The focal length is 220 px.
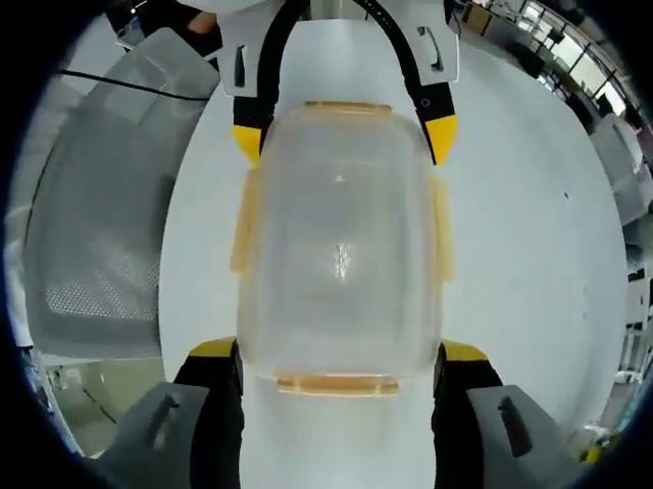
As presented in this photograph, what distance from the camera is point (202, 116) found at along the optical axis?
227 mm

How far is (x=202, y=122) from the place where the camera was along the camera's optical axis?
22.4cm

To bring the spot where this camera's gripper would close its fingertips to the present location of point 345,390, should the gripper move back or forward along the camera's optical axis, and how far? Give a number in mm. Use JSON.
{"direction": "back", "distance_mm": 34}

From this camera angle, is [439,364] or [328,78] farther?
[328,78]

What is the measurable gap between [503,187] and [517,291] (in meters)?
0.125

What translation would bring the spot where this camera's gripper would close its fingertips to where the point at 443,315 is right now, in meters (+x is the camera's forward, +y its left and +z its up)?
(0.042, -0.086, -0.005)

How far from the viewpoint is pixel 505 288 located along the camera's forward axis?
17.3 cm

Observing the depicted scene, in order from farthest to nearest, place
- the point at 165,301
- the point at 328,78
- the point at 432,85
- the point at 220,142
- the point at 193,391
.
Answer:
the point at 328,78
the point at 220,142
the point at 165,301
the point at 432,85
the point at 193,391

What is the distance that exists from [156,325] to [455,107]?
479mm

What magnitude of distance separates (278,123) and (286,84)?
0.186 metres

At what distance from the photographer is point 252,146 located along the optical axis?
13.0cm

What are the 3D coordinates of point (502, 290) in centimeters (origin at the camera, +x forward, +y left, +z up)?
(17.2, -17.5, -4.5)

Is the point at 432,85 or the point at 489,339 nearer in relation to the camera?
the point at 432,85

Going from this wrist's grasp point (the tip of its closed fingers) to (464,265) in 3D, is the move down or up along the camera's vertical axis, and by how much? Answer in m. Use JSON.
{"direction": "up", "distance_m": 0.039}

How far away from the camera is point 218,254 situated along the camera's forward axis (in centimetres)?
18.4

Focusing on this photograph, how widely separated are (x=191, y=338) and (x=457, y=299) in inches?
10.18

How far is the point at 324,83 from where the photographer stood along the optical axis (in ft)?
0.758

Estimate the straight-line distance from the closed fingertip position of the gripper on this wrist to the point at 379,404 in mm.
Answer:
93

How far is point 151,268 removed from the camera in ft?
0.622

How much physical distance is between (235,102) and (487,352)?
29.7 centimetres

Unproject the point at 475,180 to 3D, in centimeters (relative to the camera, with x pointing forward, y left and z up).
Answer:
(19.8, -16.0, 7.6)

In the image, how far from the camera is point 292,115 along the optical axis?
0.403 feet

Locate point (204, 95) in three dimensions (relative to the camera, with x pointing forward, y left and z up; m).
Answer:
(0.241, 0.215, 0.253)

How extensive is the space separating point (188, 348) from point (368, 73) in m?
0.414

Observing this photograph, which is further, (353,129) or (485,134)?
(485,134)

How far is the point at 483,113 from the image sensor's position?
22.7cm

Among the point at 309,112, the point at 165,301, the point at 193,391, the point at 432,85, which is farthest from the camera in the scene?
the point at 165,301
